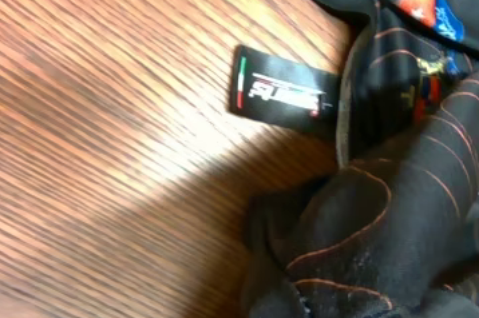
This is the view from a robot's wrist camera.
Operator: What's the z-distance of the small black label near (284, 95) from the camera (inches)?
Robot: About 7.7 inches.
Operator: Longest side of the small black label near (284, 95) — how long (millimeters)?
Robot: About 50 millimeters.
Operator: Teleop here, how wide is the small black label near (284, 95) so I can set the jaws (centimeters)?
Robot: About 2.9 centimeters.
